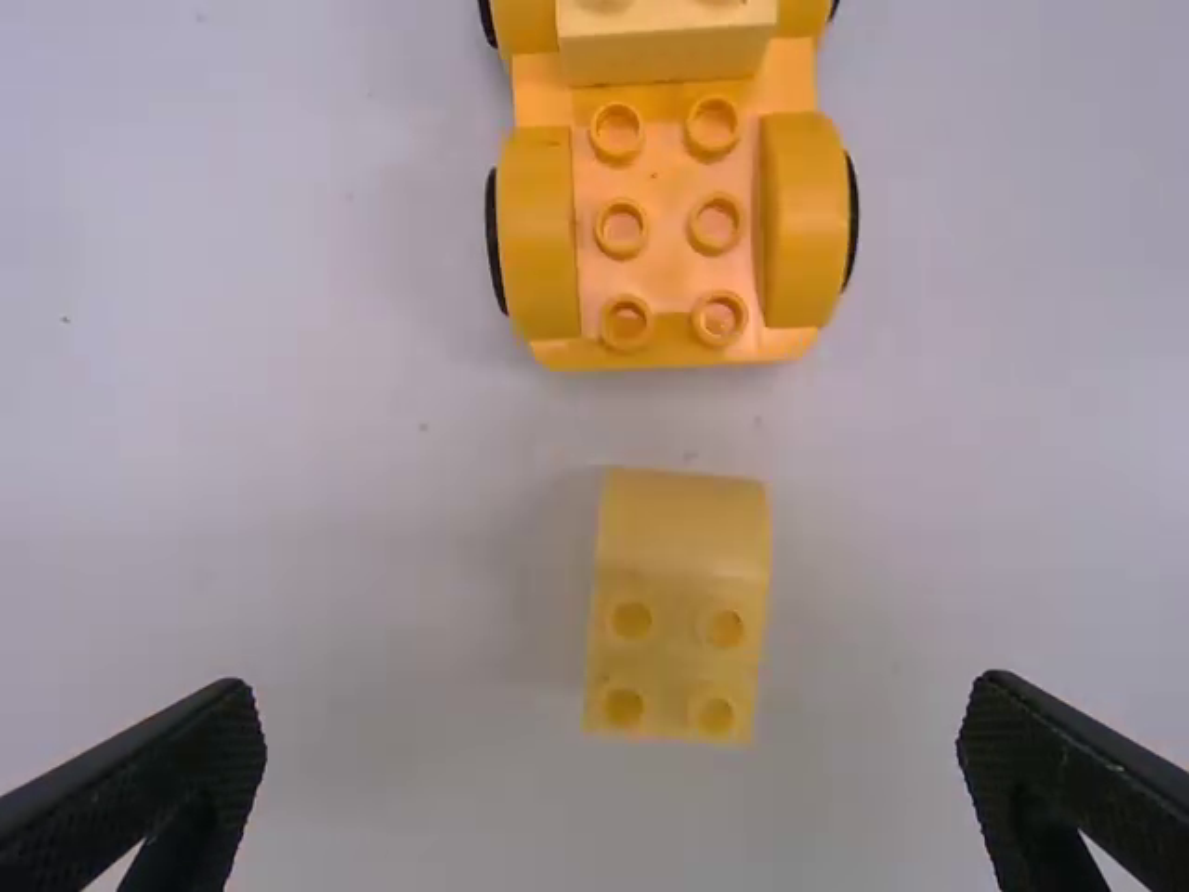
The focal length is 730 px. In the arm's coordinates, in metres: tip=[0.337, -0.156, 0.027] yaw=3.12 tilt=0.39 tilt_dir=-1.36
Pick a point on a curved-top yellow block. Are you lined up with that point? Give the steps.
Curved-top yellow block: at (677, 603)
Spot straight below the gripper: (633, 625)
Gap right in the image ≈ 0.008 m
Gap up in the image ≈ 0.004 m
Image right, in the arm's axes = (cos(yaw), sin(yaw)) = (cos(3.12), sin(3.12)) = (-1.000, 0.022)
Image up, in the arm's axes = (-sin(yaw), cos(yaw)) = (-0.022, -1.000)
Move = gap right · image right + gap up · image up = 0.008 · (-1.000, 0.022) + 0.004 · (-0.022, -1.000) = (-0.008, -0.004) m
Target = tip + move = (0.337, -0.156) + (-0.008, -0.004) = (0.329, -0.160) m
Distance to move = √((-0.008)² + (-0.004)²) = 0.009 m
Lined up (within 0.02 m)? 0.009 < 0.02, so yes
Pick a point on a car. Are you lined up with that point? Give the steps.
Car: at (669, 242)
Spot straight below the gripper: (633, 625)
Gap right in the image ≈ 0.007 m
Gap up in the image ≈ 0.067 m
Image right, in the arm's axes = (cos(yaw), sin(yaw)) = (cos(3.12), sin(3.12)) = (-1.000, 0.022)
Image up, in the arm's axes = (-sin(yaw), cos(yaw)) = (-0.022, -1.000)
Move = gap right · image right + gap up · image up = 0.007 · (-1.000, 0.022) + 0.067 · (-0.022, -1.000) = (-0.008, -0.067) m
Target = tip + move = (0.337, -0.156) + (-0.008, -0.067) = (0.329, -0.223) m
Distance to move = √((-0.008)² + (-0.067)²) = 0.067 m
Lined up (within 0.02 m)? 0.067 ≥ 0.02, so no
